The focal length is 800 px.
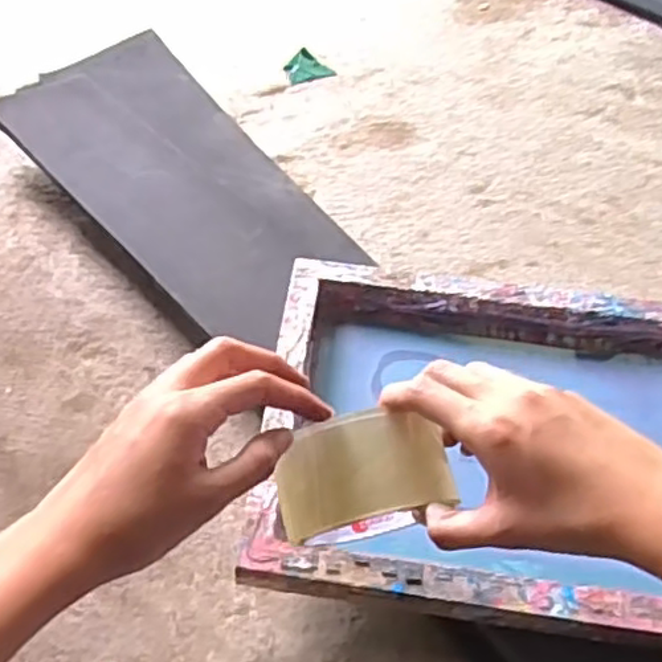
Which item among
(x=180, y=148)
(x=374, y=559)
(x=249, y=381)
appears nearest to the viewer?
(x=249, y=381)

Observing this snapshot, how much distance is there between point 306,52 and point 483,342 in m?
0.654

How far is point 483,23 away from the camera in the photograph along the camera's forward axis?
4.452ft

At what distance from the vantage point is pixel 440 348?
854 millimetres

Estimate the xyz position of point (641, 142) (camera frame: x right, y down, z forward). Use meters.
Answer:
(0.441, -0.269, 1.172)

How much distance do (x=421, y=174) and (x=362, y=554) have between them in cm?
61.4

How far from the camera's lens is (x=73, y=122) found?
1038mm

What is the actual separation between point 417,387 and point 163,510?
13.2 centimetres

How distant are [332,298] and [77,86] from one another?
0.526 metres

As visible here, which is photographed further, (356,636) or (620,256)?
(620,256)

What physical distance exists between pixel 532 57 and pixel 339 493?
1.101 m

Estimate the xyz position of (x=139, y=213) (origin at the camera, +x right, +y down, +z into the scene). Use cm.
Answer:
(-22.5, -13.8, 92.7)

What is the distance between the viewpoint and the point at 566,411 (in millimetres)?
356

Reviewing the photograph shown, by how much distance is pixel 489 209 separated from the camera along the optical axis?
106.0 centimetres

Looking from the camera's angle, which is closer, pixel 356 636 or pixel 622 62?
pixel 356 636

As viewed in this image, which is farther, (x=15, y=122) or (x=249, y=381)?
(x=15, y=122)

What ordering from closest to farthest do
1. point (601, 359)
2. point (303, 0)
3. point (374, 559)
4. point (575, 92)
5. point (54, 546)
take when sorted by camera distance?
point (54, 546) < point (374, 559) < point (601, 359) < point (575, 92) < point (303, 0)

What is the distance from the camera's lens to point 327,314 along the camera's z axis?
0.836m

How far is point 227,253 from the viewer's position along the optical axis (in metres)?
0.890

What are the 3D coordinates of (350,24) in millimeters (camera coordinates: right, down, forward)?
(31, -512, 1337)

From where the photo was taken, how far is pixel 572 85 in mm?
1241

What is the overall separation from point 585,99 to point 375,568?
85.6 centimetres

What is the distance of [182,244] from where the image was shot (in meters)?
0.898
